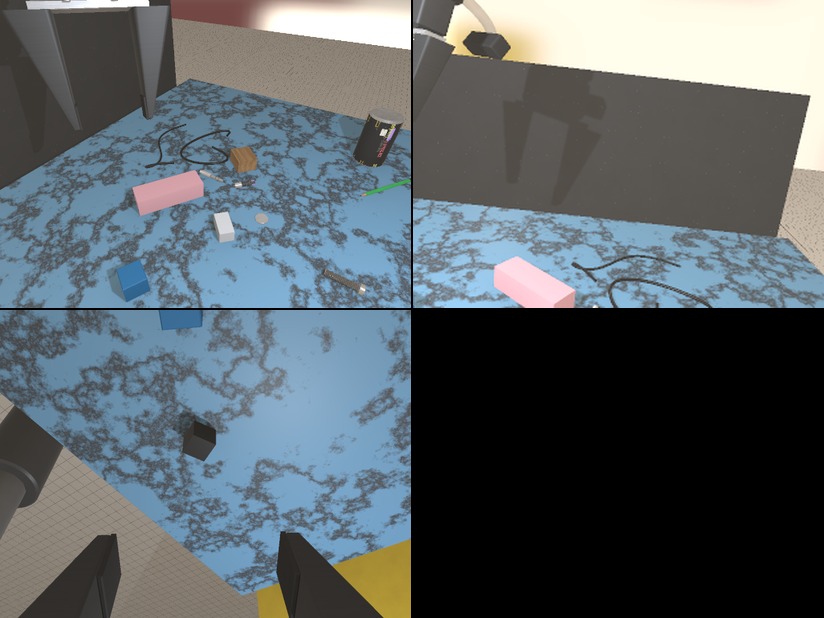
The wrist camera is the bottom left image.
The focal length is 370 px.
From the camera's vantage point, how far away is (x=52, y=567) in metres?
1.985

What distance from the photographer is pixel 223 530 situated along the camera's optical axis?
1.823 ft

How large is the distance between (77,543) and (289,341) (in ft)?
5.654

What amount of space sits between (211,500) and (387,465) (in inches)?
9.04

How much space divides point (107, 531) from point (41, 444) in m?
1.347

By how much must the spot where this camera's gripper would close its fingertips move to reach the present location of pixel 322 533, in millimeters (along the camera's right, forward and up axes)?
(177, 426, -72)

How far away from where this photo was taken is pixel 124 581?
2058 millimetres

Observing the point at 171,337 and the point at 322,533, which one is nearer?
the point at 171,337

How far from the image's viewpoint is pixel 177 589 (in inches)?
82.84

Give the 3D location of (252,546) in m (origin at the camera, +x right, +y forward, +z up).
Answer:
(0.073, 0.580, -0.129)

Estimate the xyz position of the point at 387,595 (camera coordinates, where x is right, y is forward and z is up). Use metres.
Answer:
(0.298, 0.609, -0.215)

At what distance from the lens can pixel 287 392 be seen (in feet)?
1.316

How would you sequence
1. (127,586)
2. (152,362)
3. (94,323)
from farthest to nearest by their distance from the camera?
(127,586)
(152,362)
(94,323)

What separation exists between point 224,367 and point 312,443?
0.146 metres

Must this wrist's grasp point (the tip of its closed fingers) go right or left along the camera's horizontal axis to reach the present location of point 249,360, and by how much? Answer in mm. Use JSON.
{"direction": "right", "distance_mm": 47}

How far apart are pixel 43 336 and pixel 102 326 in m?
0.061

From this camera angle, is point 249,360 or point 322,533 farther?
point 322,533

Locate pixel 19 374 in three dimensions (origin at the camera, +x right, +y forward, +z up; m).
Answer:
(-0.197, 0.394, 0.094)

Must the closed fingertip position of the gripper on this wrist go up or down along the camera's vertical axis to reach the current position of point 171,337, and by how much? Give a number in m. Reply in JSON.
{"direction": "up", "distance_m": 0.155}

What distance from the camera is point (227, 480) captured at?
48.9cm

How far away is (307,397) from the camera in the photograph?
1.328 feet

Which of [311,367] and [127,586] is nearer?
[311,367]

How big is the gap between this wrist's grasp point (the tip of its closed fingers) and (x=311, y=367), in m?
0.305

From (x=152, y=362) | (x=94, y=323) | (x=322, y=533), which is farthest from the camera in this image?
(x=322, y=533)

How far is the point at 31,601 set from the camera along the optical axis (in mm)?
2225

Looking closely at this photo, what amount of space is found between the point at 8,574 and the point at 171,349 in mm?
2096

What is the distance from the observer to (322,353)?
37.2 centimetres
